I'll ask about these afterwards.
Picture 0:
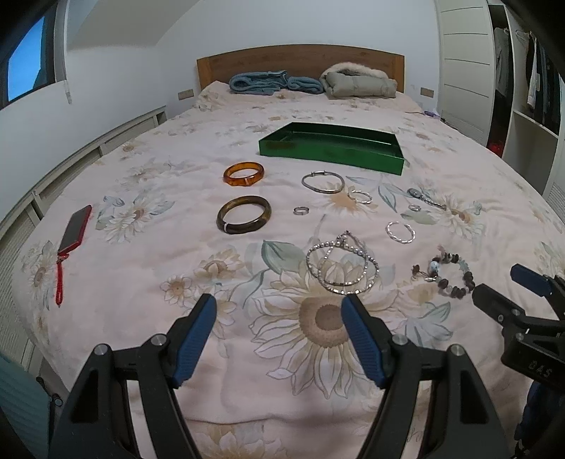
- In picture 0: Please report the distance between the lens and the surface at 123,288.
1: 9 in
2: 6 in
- 1: 9 in
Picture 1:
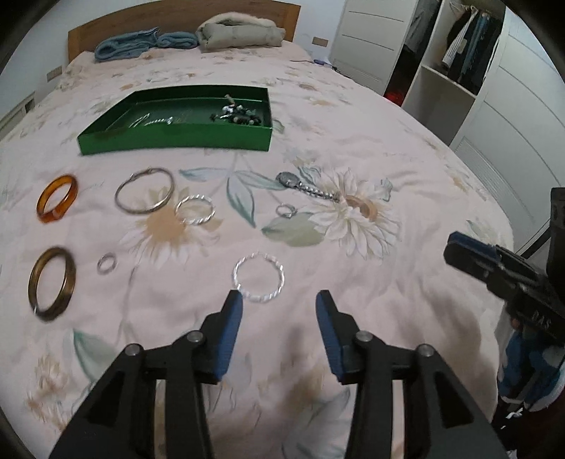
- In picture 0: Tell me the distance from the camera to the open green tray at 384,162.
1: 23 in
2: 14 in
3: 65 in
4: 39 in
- 2: 14 in
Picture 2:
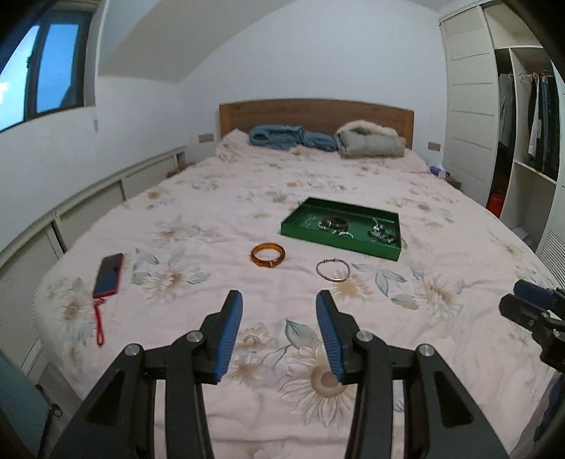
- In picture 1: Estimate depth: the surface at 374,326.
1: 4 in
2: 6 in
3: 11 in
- 2: 6 in
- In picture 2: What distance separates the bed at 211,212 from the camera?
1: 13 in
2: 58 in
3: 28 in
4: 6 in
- 3: 28 in
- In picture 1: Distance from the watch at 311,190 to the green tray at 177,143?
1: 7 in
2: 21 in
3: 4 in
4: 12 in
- 1: 7 in
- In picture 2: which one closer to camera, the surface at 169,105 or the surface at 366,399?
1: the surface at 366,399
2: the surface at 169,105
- 1: the surface at 366,399
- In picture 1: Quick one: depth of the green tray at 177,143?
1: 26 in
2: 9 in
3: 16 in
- 2: 9 in
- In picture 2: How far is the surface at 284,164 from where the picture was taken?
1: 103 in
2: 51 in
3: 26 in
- 2: 51 in
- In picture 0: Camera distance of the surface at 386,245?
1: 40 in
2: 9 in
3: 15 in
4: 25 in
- 2: 9 in
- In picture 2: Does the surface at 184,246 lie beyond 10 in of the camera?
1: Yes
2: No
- 1: Yes
